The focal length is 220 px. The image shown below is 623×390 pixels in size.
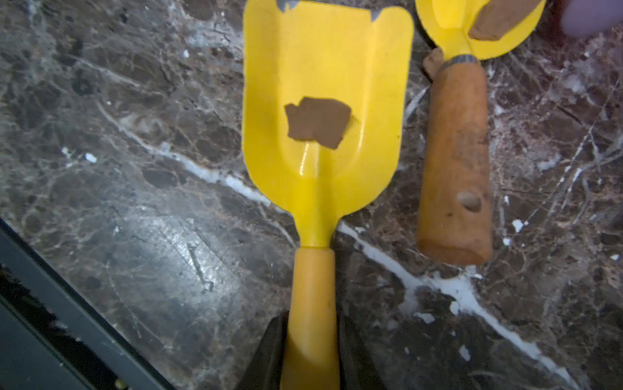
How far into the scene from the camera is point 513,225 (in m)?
0.113

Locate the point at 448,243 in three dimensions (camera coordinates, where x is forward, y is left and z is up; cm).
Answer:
(6.7, -4.3, -1.2)

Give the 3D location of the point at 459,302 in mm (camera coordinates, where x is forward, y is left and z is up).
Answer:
(107, -74, -46)

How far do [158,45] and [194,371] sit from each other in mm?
144

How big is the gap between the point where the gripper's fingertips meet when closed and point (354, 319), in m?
0.022

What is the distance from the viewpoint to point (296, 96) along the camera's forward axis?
0.327 feet

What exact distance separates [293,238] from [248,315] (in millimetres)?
38

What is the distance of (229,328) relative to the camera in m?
0.097

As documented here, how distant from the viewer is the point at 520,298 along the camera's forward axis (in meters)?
0.109

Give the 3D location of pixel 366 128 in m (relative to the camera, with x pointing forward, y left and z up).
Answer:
(0.100, -0.026, 0.031)

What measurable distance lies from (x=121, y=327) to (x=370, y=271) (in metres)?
0.112

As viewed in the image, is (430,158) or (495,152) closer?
(430,158)

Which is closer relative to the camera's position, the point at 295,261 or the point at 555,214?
the point at 295,261

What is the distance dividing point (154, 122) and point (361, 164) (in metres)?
0.100

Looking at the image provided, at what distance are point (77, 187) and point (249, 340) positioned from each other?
101 millimetres

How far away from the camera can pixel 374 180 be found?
0.099m

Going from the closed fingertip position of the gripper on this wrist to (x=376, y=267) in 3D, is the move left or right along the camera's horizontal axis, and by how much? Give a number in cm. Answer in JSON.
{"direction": "right", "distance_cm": 3.2}

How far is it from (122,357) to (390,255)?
0.125m

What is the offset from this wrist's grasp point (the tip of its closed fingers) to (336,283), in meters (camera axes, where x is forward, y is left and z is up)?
(0.007, -0.013, 0.014)

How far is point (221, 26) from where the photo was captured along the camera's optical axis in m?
0.113

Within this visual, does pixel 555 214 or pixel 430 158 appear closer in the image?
pixel 430 158

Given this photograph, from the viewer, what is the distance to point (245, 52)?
0.302 feet

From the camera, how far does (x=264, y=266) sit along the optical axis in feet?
0.331

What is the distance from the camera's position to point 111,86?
0.344 feet

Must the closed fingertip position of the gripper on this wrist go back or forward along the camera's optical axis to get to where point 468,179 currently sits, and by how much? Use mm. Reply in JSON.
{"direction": "back", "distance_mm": 23}
